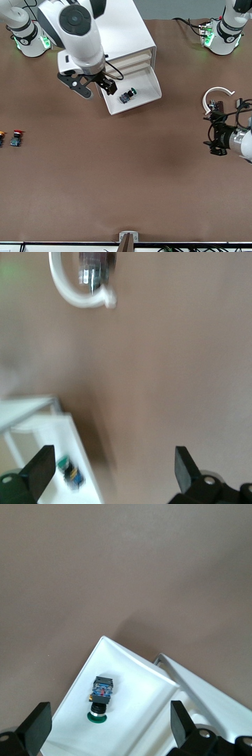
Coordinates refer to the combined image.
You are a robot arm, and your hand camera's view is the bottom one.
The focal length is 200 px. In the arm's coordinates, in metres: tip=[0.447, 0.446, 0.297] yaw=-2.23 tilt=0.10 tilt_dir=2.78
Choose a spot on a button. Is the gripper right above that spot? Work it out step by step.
Button: at (101, 695)
Going straight down, the gripper lands at: (113, 642)
Gap right in the image ≈ -0.023 m
Gap up in the image ≈ -0.098 m
Image right, in the arm's axes = (cos(yaw), sin(yaw)) = (cos(-2.23), sin(-2.23)) = (-0.612, -0.790)
Image up, in the arm's axes = (-sin(yaw), cos(yaw)) = (0.790, -0.612)
Move = gap right × image right + gap up × image up = -0.023 × (-0.612, -0.790) + (-0.098) × (0.790, -0.612) = (-0.063, 0.078) m
New position = tip + move = (0.447, 0.446) + (-0.063, 0.078) = (0.384, 0.524) m
Distance to move = √((-0.063)² + 0.078²) = 0.100 m
Lined up (within 0.02 m)? 0.100 ≥ 0.02, so no
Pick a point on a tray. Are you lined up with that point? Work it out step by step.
Tray: at (133, 677)
Going straight down, the gripper lands at: (113, 642)
Gap right in the image ≈ 0.036 m
Gap up in the image ≈ -0.078 m
Image right, in the arm's axes = (cos(yaw), sin(yaw)) = (cos(-2.23), sin(-2.23)) = (-0.612, -0.790)
Image up, in the arm's axes = (-sin(yaw), cos(yaw)) = (0.790, -0.612)
Move = gap right × image right + gap up × image up = 0.036 × (-0.612, -0.790) + (-0.078) × (0.790, -0.612) = (-0.084, 0.019) m
New position = tip + move = (0.447, 0.446) + (-0.084, 0.019) = (0.363, 0.465) m
Distance to move = √((-0.084)² + 0.019²) = 0.086 m
Lined up (within 0.02 m)? 0.086 ≥ 0.02, so no
